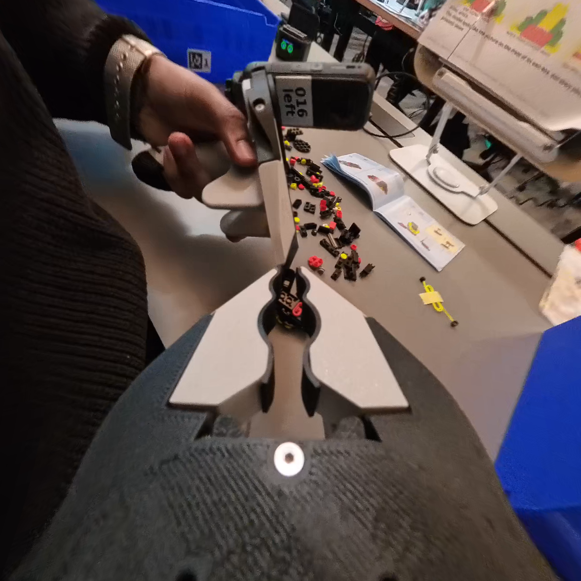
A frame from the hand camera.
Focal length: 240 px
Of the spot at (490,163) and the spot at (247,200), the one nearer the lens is the spot at (247,200).
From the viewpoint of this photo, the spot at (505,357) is 30.4cm away.
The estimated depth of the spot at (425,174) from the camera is 49.8cm.
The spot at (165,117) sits 19.9cm from the camera.
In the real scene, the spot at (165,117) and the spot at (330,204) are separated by 22.3cm, point to point.
